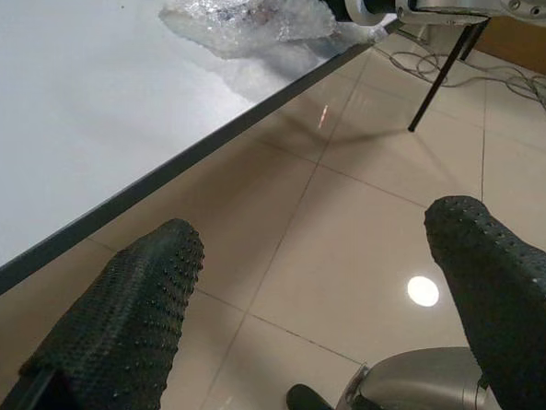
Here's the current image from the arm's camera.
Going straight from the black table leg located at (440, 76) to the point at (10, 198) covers 119.4 cm.
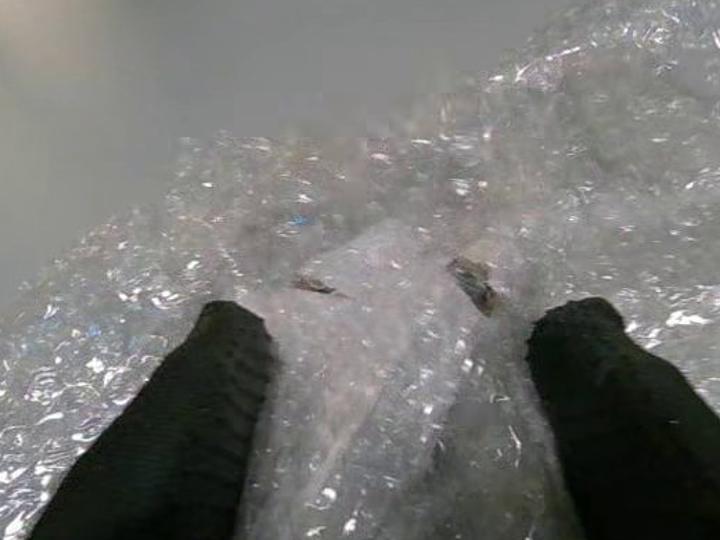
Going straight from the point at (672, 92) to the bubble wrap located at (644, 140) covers 1.2 cm.
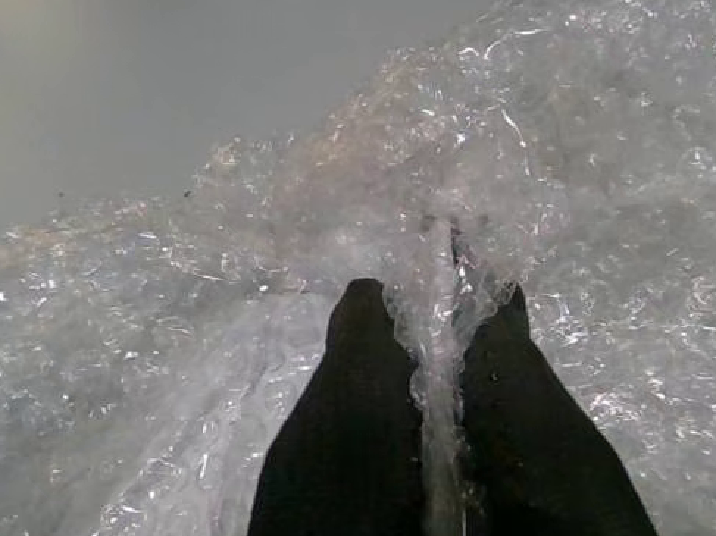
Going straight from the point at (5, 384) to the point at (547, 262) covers 12.2 cm.
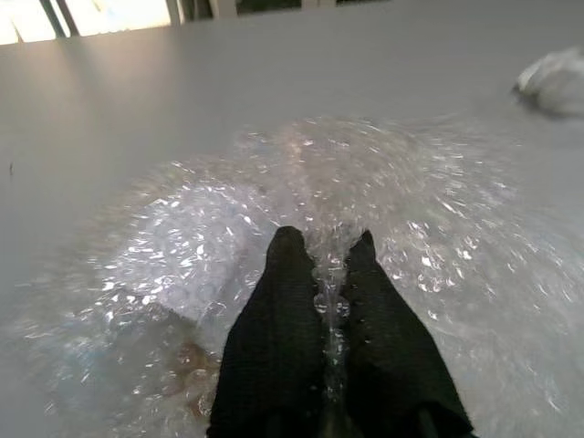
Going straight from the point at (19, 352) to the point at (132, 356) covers 4.5 cm.
